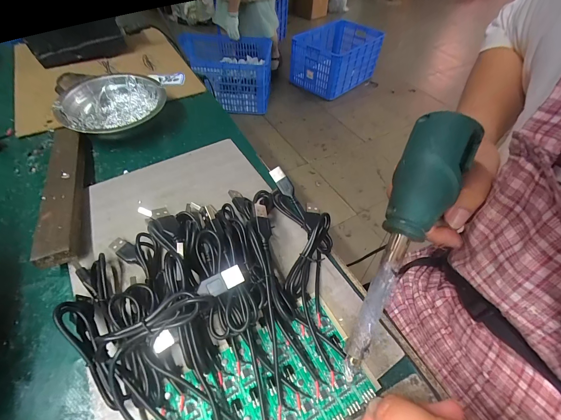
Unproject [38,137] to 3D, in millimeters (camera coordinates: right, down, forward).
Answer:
(-304, -91, 341)

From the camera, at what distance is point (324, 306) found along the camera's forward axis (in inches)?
8.80

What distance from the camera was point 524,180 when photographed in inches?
7.18

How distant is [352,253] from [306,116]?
0.708 m

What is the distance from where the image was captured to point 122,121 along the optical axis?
36.0cm

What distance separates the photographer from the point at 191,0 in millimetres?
971

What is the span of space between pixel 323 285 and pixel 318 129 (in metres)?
1.221

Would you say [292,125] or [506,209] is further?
[292,125]

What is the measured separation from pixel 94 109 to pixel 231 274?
324 millimetres

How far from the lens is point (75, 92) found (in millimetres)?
343

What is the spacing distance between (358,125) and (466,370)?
1457 millimetres

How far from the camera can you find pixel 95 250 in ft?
0.811

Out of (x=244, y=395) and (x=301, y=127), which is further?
(x=301, y=127)

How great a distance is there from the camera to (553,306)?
164 millimetres

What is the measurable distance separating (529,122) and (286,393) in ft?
0.804

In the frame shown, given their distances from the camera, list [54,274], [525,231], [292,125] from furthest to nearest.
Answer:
[292,125] > [54,274] > [525,231]

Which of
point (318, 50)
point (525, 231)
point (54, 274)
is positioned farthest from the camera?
point (318, 50)

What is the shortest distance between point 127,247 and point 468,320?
0.306m

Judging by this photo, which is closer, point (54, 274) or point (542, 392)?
point (542, 392)

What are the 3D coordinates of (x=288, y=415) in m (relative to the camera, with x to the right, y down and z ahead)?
(0.005, 0.135, 0.178)

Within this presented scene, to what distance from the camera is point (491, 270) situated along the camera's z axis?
193 mm

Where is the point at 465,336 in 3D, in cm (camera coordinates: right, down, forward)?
(15.5, 10.6, 22.8)

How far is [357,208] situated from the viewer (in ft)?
3.836
